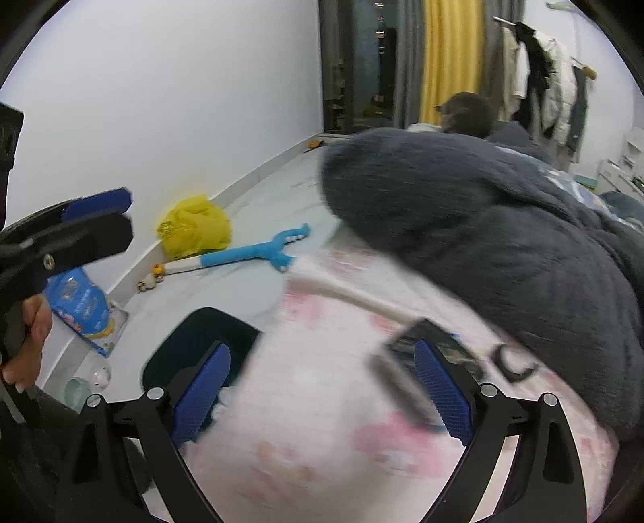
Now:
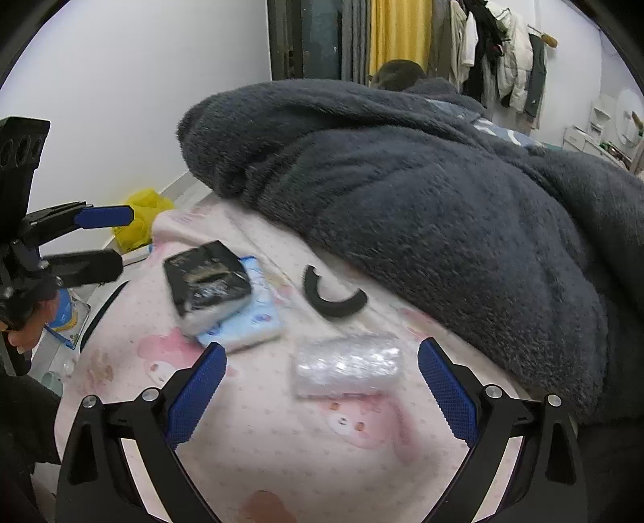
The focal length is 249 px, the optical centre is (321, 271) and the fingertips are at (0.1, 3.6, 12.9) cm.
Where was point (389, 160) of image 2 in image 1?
[547, 250]
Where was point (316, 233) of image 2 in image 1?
[493, 309]
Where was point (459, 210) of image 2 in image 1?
[593, 305]
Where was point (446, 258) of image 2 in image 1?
[584, 341]
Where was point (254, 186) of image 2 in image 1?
[433, 251]
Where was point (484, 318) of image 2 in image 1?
[593, 378]
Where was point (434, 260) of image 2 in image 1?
[578, 342]
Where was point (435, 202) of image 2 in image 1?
[581, 297]
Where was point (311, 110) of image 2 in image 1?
[492, 185]
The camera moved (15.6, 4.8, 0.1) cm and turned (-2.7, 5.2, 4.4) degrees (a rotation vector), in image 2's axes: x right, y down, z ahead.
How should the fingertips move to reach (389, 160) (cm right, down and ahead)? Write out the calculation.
Match in image 1: (547, 250)
Lens distortion: too large to triangulate
Estimated depth ≈ 19.2 cm
Right of the camera ≈ 5.8 cm
Down from the camera ≈ -9.5 cm
Offset = (right, down, depth) − fingertips = (5.8, -9.5, 19.2) − (0.1, 3.6, 12.9) = (5.7, -13.1, 6.3) cm
If I closed now, would that point be between the fingertips? no
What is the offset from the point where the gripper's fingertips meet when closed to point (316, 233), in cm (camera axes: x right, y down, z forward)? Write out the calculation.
Match in image 1: (493, 309)
Lens distortion: too large to triangulate
Estimated depth ≈ 21.2 cm
Right of the camera = (x − centre x) × depth ÷ focal length = (316 − 321) × 21.2 ÷ 249 = -0.4 cm
Down from the camera = (y − centre y) × depth ÷ focal length = (233 − 271) × 21.2 ÷ 249 = -3.2 cm
Offset = (right, down, depth) − fingertips = (-0.4, -3.2, 21.2) − (0.1, 3.6, 12.9) = (-0.5, -6.8, 8.3) cm
If I closed now, would that point be between the fingertips? no
